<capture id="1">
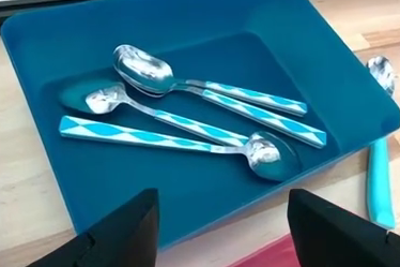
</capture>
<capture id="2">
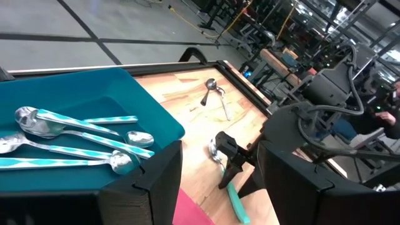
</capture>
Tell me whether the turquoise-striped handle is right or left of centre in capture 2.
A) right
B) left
B
